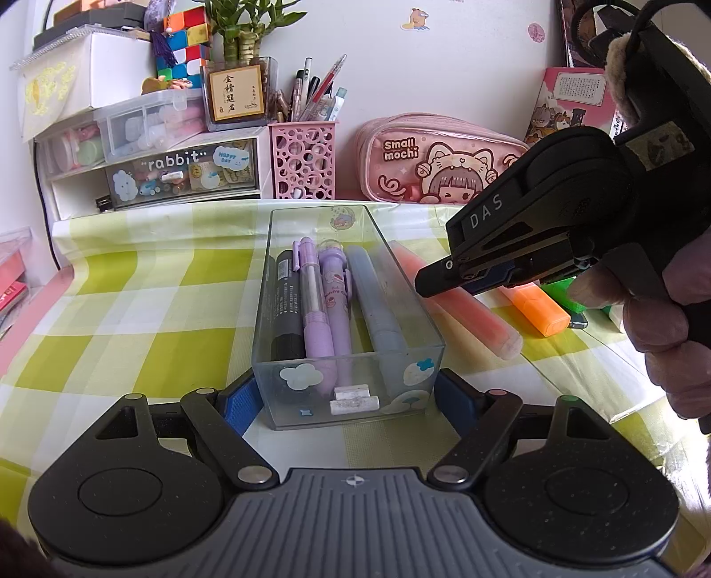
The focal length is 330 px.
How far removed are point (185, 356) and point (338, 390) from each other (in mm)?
103

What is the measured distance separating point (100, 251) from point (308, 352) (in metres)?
0.229

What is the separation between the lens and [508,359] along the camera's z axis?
6.59 inches

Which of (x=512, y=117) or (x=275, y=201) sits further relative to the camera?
(x=512, y=117)

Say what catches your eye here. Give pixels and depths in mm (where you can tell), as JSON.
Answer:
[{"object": "pink pen cup", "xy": [304, 160], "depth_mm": 343}, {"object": "frosted pink highlighter", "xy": [471, 311], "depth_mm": 183}, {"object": "clear plastic tray", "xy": [311, 400]}, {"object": "orange highlighter", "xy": [540, 311], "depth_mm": 193}]

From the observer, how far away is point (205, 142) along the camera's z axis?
236 mm

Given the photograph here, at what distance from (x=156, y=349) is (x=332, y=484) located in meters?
0.166

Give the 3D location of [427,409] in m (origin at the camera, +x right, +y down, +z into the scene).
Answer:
(0.035, 0.052, 0.150)

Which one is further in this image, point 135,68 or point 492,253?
point 135,68

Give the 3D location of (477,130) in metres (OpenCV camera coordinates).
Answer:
(0.139, -0.192, 0.325)

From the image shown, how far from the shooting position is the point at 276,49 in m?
0.311

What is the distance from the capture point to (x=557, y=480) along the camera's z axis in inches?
2.02

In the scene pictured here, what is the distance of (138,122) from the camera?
201 mm

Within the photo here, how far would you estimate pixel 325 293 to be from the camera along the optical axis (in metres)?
0.201

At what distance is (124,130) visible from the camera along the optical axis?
0.200 m

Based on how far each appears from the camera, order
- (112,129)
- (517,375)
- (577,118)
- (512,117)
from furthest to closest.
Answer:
(512,117), (577,118), (112,129), (517,375)

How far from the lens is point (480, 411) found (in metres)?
0.096

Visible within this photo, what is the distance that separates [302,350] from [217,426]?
0.273 feet
